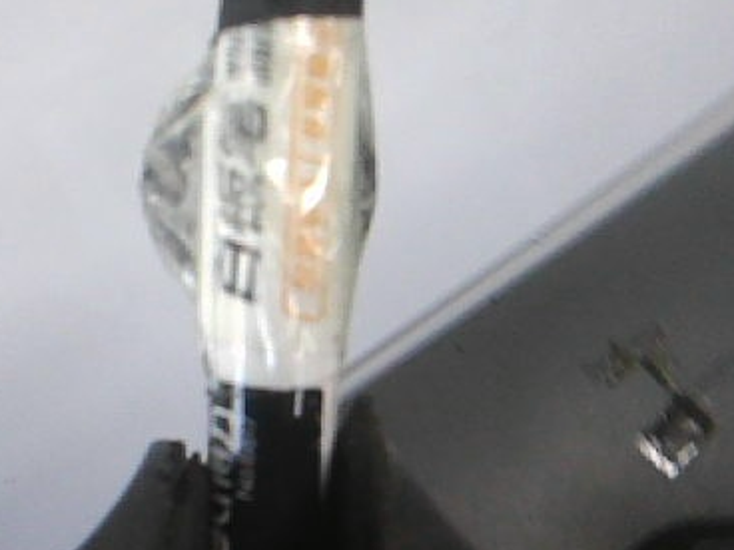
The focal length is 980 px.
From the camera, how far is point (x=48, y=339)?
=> 13.1 inches
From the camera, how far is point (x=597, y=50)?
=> 15.5 inches
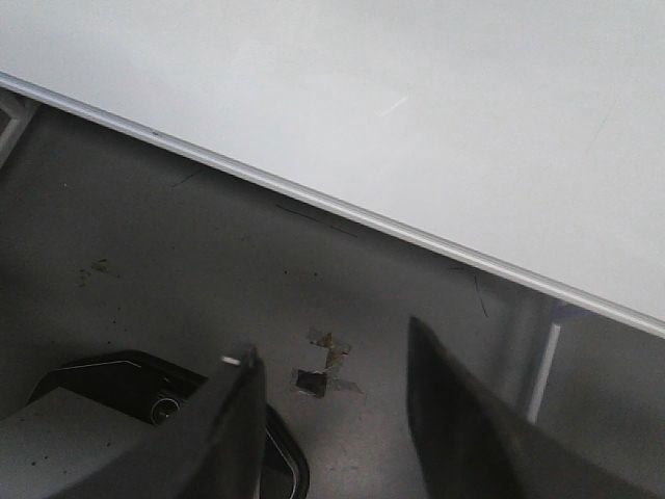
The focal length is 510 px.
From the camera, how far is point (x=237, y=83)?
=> 16.6 inches
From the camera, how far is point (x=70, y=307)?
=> 42.5 inches
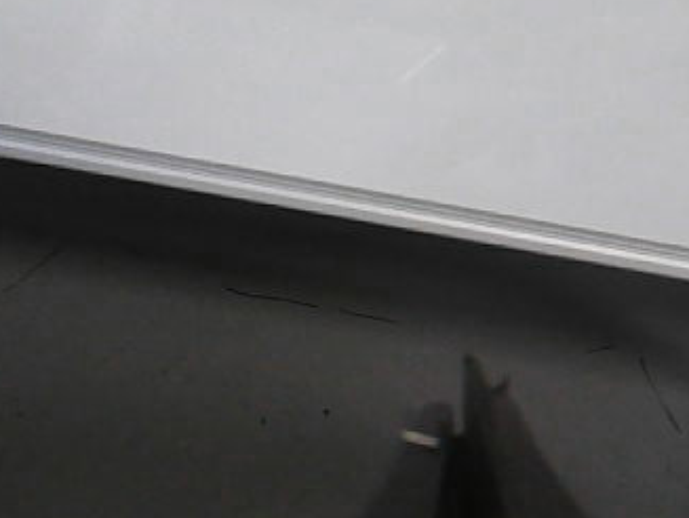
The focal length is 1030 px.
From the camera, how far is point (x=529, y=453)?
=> 3.9 inches
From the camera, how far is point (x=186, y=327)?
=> 46.7 inches
